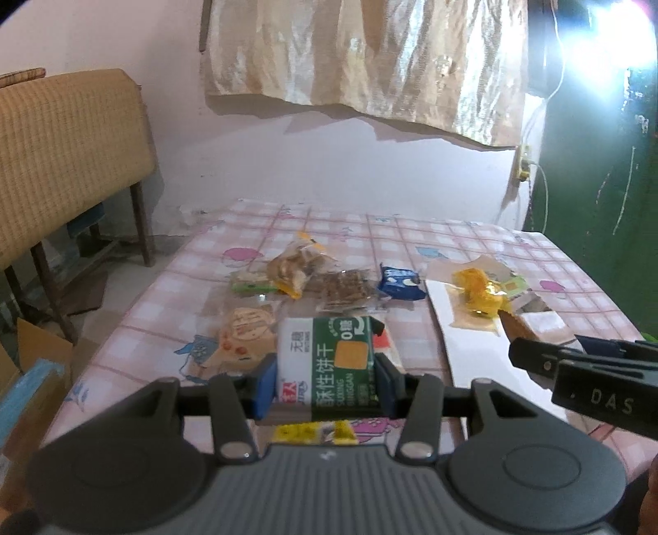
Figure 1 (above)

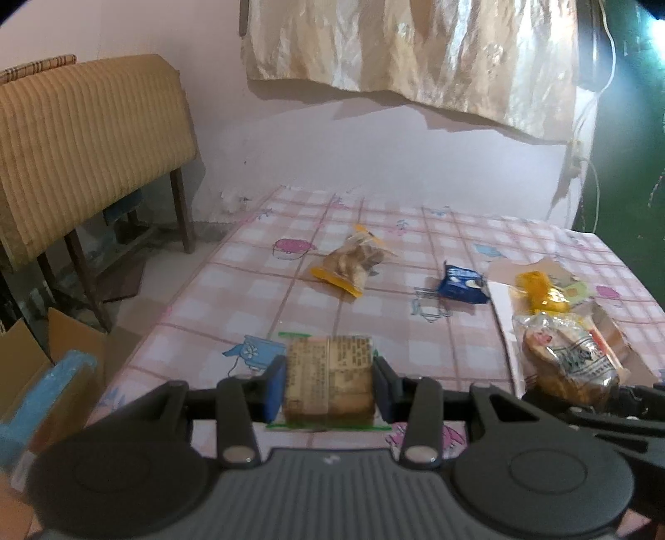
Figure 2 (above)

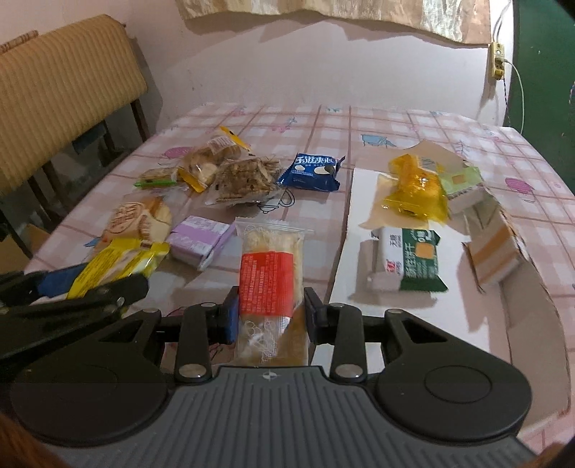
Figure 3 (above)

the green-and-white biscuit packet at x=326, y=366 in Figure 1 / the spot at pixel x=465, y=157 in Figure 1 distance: 1205 mm
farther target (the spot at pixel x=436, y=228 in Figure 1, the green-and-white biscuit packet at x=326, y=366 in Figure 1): the spot at pixel x=436, y=228 in Figure 1
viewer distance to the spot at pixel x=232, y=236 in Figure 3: 270 mm
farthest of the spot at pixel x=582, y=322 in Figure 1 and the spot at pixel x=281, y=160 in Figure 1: the spot at pixel x=281, y=160 in Figure 1
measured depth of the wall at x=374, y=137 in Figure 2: 999 mm
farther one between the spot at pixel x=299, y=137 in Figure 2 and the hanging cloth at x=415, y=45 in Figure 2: the spot at pixel x=299, y=137 in Figure 2
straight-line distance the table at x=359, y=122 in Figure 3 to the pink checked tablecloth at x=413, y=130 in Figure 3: 106 mm
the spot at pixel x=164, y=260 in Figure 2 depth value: 1163 mm
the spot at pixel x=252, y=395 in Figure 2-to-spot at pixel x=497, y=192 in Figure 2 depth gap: 953 mm
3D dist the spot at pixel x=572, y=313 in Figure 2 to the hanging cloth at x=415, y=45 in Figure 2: 969 mm
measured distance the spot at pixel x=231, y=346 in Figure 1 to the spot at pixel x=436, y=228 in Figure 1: 541 mm
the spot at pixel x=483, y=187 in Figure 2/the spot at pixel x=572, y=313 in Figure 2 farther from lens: the spot at pixel x=483, y=187 in Figure 2
